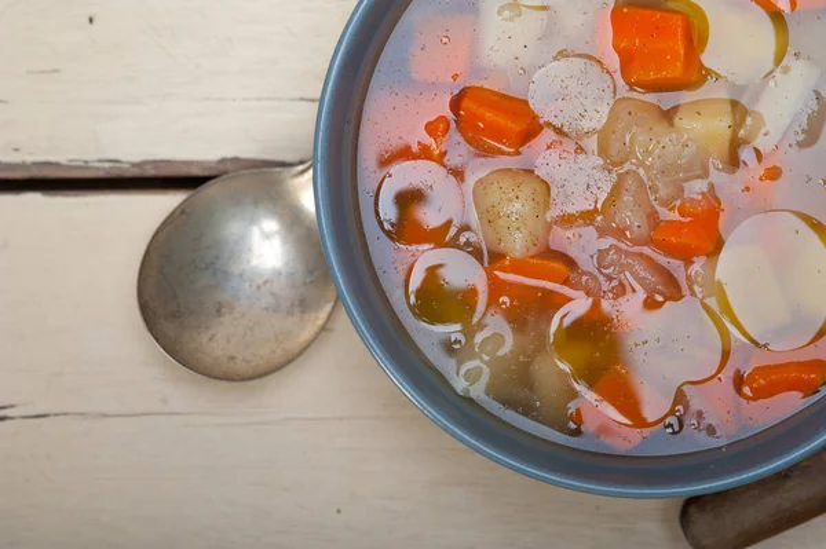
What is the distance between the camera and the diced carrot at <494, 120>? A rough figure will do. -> 29 cm
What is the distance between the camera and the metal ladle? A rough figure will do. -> 33 cm
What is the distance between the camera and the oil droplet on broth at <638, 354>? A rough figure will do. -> 29 cm
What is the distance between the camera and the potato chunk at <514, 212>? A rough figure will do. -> 29 cm
